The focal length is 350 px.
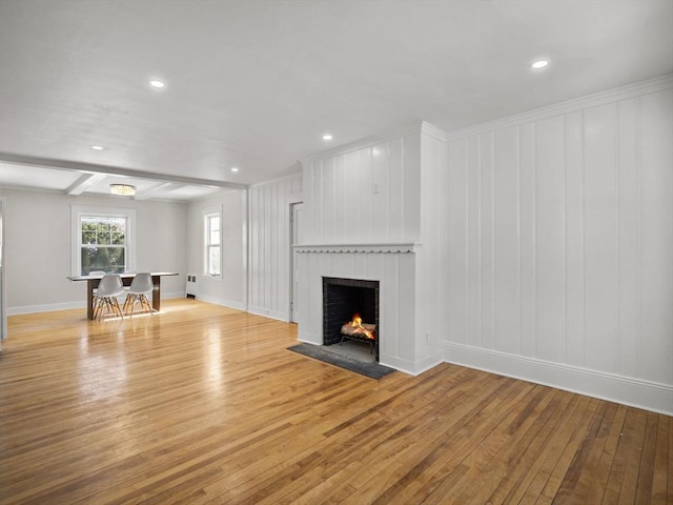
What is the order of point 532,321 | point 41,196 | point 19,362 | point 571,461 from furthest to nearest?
point 41,196 → point 19,362 → point 532,321 → point 571,461

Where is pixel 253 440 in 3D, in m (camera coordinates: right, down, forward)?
(-0.56, 1.27, 2.35)

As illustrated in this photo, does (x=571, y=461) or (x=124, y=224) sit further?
(x=124, y=224)

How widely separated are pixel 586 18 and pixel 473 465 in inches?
107

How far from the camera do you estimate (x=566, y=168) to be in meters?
3.21

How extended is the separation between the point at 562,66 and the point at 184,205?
9235 mm

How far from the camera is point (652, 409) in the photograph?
2.77m

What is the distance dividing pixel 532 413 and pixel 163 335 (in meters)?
4.93

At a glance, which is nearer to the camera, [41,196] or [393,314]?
[393,314]

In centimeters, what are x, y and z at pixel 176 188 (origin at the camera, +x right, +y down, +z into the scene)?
(-338, -134, 733)

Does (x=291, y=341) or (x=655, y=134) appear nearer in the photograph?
(x=655, y=134)

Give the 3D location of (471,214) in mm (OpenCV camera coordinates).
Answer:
(1487, -422, 3820)

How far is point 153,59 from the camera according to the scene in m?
2.43

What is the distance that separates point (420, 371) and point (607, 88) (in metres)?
3.06

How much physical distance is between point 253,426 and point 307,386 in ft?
2.65

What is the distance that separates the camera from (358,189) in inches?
167

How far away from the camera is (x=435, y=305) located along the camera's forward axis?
12.8 feet

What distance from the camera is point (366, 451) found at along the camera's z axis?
221cm

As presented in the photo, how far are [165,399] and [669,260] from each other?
4.29 meters

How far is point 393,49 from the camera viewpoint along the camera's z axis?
7.68ft

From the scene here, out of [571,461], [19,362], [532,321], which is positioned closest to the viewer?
[571,461]

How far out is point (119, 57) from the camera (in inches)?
94.2

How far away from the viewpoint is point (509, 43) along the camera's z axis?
2266 mm
